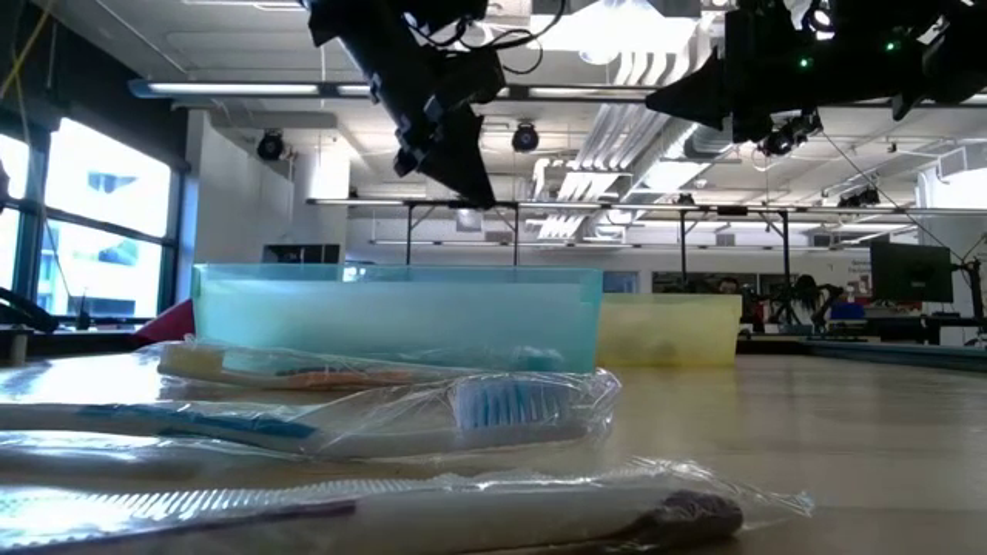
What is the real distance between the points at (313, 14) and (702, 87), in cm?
35.2
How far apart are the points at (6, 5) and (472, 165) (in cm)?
39.4
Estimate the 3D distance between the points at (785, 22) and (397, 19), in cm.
33.5
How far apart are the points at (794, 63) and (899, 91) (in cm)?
8.2
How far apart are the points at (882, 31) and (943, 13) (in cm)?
3.7
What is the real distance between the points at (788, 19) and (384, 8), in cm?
34.6
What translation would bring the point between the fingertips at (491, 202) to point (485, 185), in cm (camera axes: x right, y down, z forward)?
-0.6, -1.4, -1.0
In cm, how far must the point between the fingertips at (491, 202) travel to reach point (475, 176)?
3.0
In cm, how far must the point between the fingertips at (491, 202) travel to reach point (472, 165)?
3.9
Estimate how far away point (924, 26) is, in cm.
41.2
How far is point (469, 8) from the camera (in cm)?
45.9
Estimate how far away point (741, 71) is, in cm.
38.7
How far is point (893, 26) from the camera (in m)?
0.40
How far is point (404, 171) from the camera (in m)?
0.51
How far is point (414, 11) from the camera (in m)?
0.43
